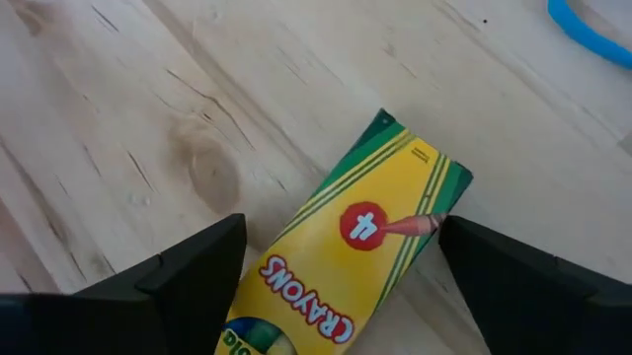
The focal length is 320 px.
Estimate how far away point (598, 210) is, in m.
0.11
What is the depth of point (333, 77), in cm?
12.0
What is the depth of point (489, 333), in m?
0.08
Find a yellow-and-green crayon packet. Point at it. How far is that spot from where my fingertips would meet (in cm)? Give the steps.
Where the fingertips would meet: pixel (347, 236), depth: about 11.0 cm
Yellow-and-green crayon packet: pixel (319, 282), depth: about 9.2 cm
Forward = object depth - fingertip depth = 9.2 - 11.0 = -1.8 cm
Right of the fingertips: about -1.0 cm
Down from the fingertips: about 1.0 cm
Straight-line distance = sqrt(forward^2 + right^2 + down^2) = sqrt((-1.8)^2 + (-1.0)^2 + 1.0^2) = 2.3 cm
